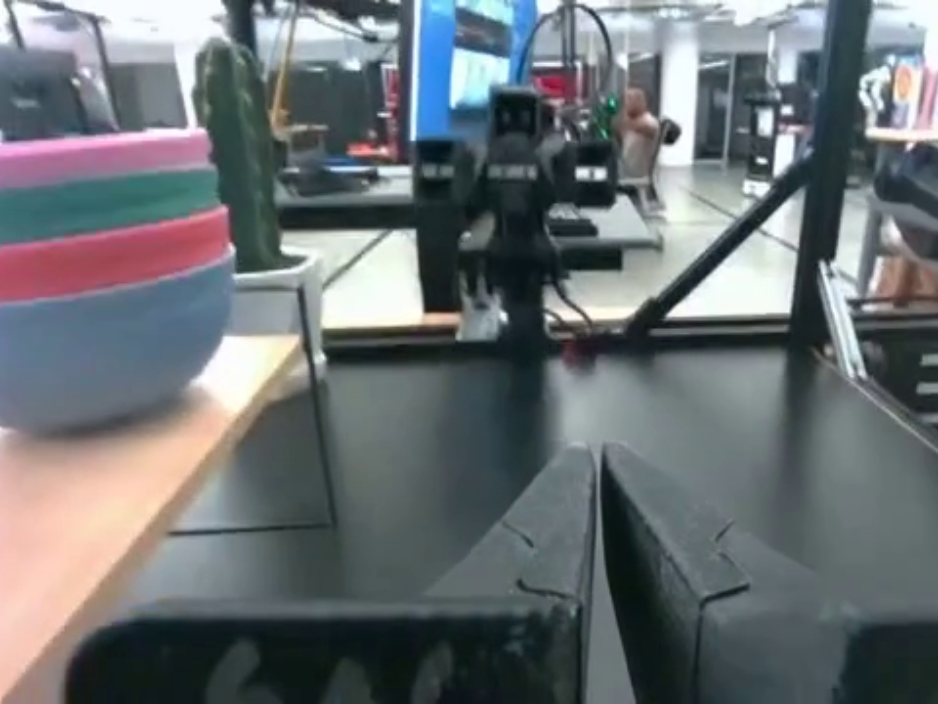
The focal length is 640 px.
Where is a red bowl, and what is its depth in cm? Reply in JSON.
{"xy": [100, 261], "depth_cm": 24.7}
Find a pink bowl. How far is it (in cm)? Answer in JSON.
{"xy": [45, 163], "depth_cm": 22.9}
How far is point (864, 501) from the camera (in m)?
0.490
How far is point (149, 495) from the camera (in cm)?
25.0
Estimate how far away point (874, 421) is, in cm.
61.5
